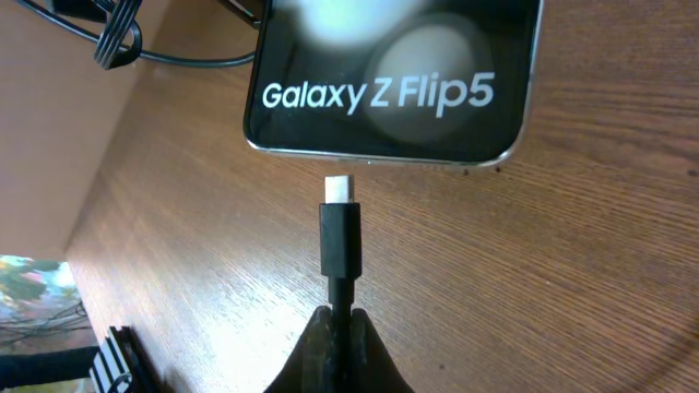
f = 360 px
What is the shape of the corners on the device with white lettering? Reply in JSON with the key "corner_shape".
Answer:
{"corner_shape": "rounded"}
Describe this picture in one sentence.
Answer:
A black gripper holds a black cable plug with a silver tip in front of a dark device reading "Galaxy Z Flip5" on a brown wood-grain surface.
does the spot at pixel x=614, y=218 sit further than 4 inches away from the lens
Answer in JSON.
Answer:
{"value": true}
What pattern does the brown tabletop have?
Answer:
Wood grain
